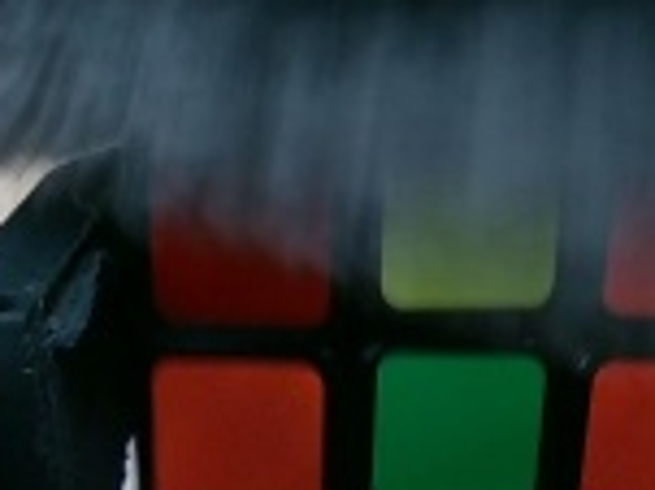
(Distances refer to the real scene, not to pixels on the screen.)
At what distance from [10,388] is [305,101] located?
1.23 inches

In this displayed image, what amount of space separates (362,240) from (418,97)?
0.053ft

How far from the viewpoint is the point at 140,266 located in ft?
0.278

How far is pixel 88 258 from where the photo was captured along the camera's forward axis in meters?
0.085

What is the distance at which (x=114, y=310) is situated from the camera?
8.5 cm

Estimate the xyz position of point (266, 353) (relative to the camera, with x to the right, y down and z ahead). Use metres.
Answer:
(-0.005, 0.010, 0.084)

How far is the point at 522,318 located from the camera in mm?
82

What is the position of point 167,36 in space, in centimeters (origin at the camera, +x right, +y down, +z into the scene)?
(-1.2, -1.6, 7.2)

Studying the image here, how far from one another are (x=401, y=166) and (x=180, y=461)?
3.5 centimetres

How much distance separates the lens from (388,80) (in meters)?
0.069

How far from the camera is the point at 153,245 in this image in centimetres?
8.3

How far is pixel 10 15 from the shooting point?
8.4 cm

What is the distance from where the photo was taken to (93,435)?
0.266 feet

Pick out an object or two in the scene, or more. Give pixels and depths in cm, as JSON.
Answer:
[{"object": "twisty colour cube", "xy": [453, 466], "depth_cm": 8.5}]
